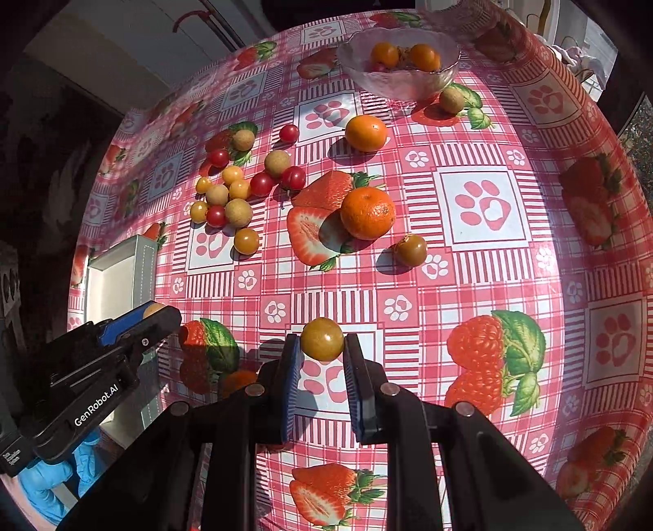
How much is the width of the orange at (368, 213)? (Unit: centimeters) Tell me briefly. The span of the orange at (368, 213) from edge to edge is 3.8 cm.
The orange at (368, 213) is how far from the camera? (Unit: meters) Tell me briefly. The orange at (368, 213) appears at a camera distance of 0.158 m.
